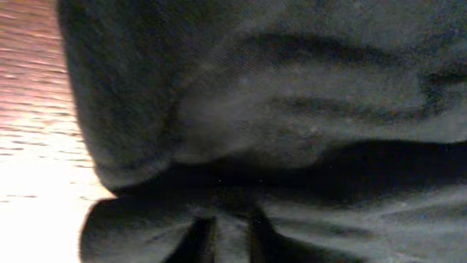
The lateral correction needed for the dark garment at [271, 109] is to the right.
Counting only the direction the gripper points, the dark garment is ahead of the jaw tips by 8 millimetres.
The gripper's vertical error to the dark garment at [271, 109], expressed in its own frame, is 42 millimetres up.
